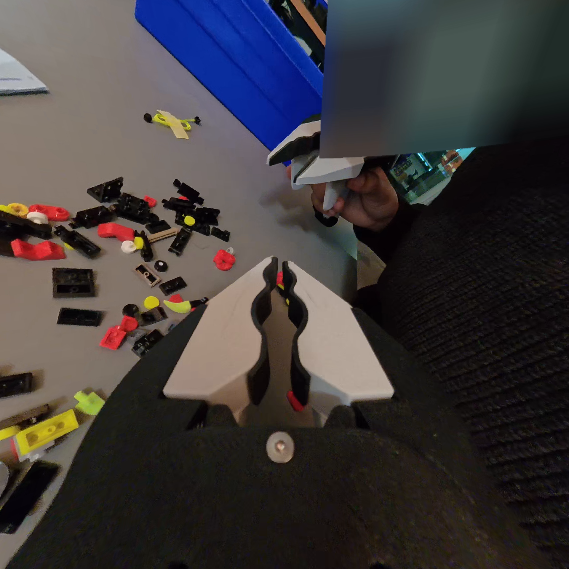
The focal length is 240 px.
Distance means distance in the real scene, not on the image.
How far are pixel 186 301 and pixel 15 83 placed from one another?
0.18 metres

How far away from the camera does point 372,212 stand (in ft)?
0.95

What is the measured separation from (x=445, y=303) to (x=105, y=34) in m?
0.41

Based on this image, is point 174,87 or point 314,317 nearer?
point 314,317

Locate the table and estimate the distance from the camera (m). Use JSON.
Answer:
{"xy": [92, 61], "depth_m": 0.213}

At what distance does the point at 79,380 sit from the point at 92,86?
236 mm

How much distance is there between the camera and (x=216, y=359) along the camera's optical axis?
74 mm

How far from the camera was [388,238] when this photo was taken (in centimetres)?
34.0

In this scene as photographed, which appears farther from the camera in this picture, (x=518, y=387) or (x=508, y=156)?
(x=508, y=156)

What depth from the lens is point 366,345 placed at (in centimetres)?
7.9

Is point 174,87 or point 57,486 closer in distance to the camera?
point 57,486

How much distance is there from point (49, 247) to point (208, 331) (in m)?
0.11

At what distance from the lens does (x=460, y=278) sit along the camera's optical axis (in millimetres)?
180

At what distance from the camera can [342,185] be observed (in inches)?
9.29

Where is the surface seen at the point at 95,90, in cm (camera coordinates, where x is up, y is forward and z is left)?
(16.1, 19.9, 15.8)

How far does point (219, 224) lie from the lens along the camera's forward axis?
22.1 centimetres

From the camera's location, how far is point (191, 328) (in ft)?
0.28

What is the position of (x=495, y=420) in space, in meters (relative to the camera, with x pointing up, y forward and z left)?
(-0.074, 0.130, -0.115)
